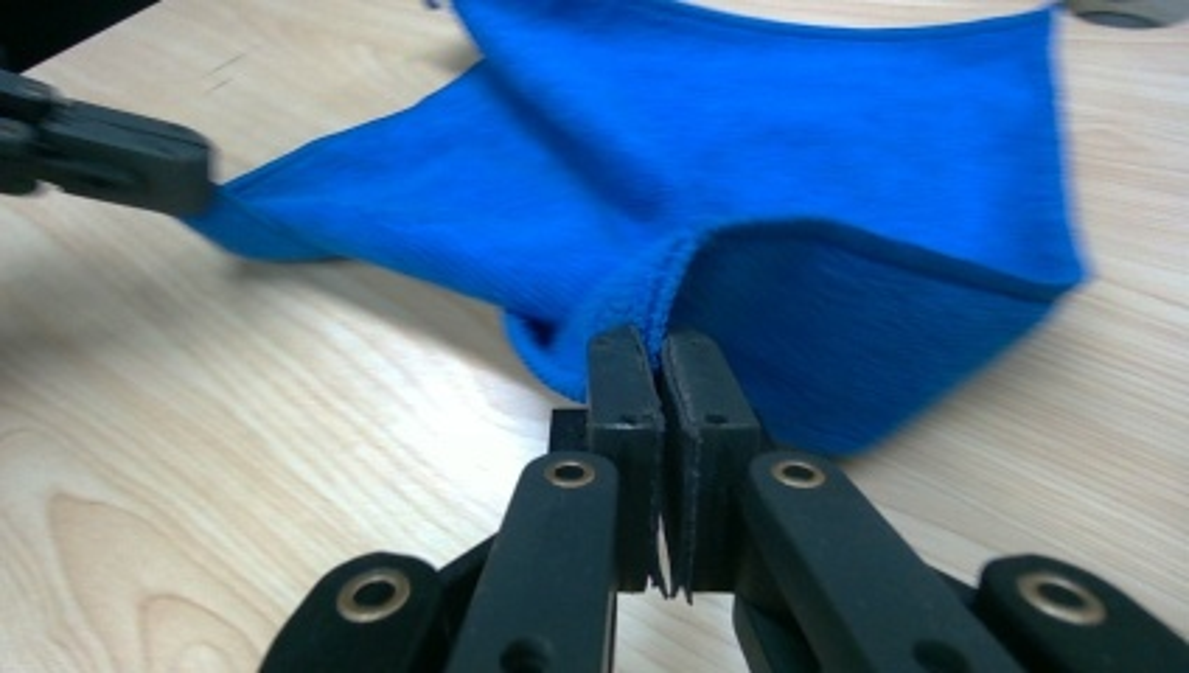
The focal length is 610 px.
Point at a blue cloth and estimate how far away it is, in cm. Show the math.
Pixel: (778, 186)
Edge pixels: (203, 215), (1069, 234)
Size in the image = √((1069 − 203)² + (234 − 215)²) = 866 px
Physical size ≈ 27.7 cm
Distance from the camera = focal length × physical size ÷ size in the image = 610 × 27.7 ÷ 866 = 19.5 cm
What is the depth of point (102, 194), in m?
0.190
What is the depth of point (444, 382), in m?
0.187
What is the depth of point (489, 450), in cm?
17.0
